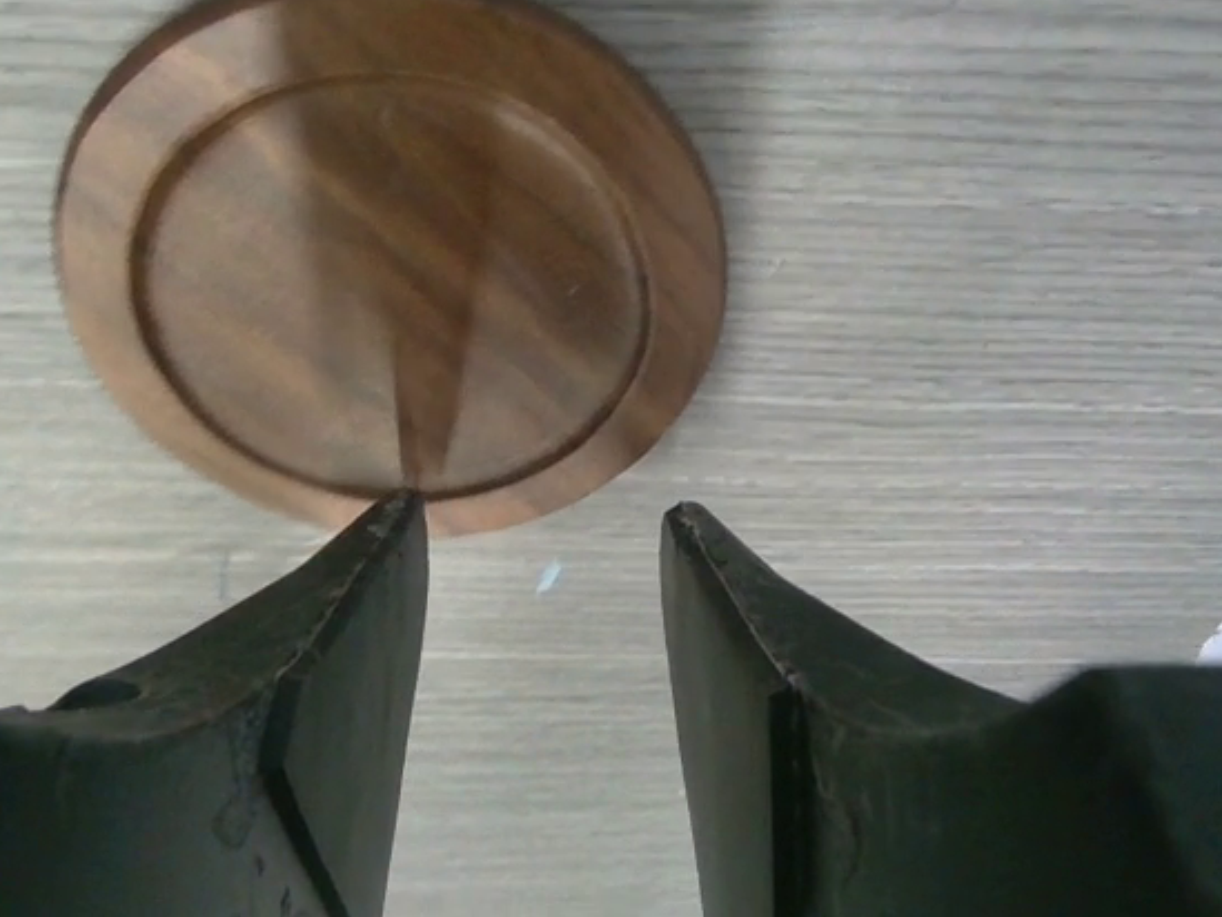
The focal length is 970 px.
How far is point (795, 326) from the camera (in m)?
0.144
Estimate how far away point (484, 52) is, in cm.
11.0
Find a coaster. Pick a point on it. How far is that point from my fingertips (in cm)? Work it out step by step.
Where the fingertips would meet: pixel (541, 516), depth ≈ 14.9 cm
Coaster: pixel (392, 221), depth ≈ 12.4 cm
Ahead = object depth - fingertip depth = 12.4 - 14.9 = -2.5 cm
Right of the fingertips ≈ -1.9 cm
Down from the fingertips ≈ -4.1 cm
Straight-line distance = √(ahead² + right² + down²) = √((-2.5)² + (-1.9)² + (-4.1)²) = 5.2 cm
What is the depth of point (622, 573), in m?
0.180
